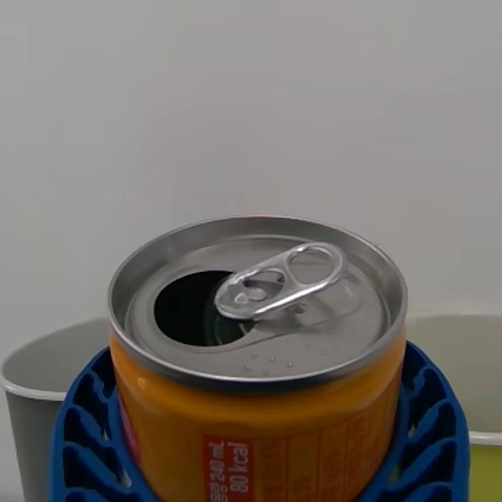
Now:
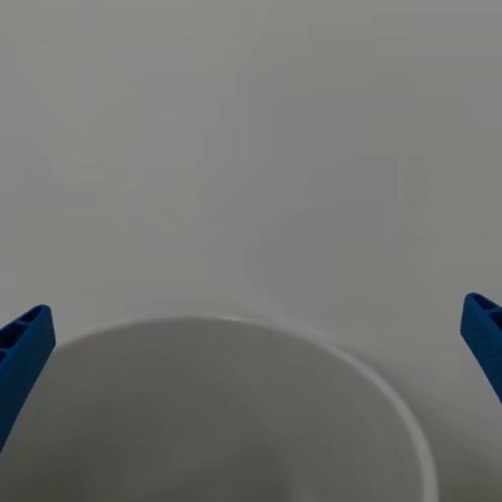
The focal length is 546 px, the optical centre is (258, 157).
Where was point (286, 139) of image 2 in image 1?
[165, 188]
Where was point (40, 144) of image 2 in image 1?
[3, 230]
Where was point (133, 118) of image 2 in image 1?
[70, 197]
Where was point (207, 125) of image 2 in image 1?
[118, 190]
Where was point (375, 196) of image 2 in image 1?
[217, 207]
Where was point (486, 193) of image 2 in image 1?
[269, 191]
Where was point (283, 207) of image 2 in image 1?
[170, 227]
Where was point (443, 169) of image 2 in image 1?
[247, 184]
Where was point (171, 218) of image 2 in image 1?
[102, 255]
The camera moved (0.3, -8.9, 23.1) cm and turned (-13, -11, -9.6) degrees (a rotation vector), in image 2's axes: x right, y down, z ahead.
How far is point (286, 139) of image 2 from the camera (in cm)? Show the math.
In image 1: (165, 188)
Lens distortion: small
With the camera's turn undone = (165, 188) rotated by (13, 11, 9.6) degrees = (277, 57)
Disparity in y = 57 − 139 = -82 px
Pixels from centre = 57 − 157 = -100 px
Depth = (focal length × move down − pixels from centre × move ahead) / disparity = (546 × (-8.9) − (-100) × 23.1) / (-82) = (-4859.4 − (-2310)) / (-82) = -2549.4 / (-82) = 31.1 cm
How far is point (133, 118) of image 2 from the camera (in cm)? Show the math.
In image 1: (70, 197)
Lens distortion: small
With the camera's turn undone = (70, 197) rotated by (13, 11, 9.6) degrees = (186, 51)
Disparity in y = 51 − 118 = -67 px
Pixels from centre = 51 − 157 = -106 px
Depth = (focal length × move down − pixels from centre × move ahead) / disparity = (546 × (-8.9) − (-106) × 23.1) / (-67) = (-4859.4 − (-2448.6)) / (-67) = -2410.8 / (-67) = 36.0 cm
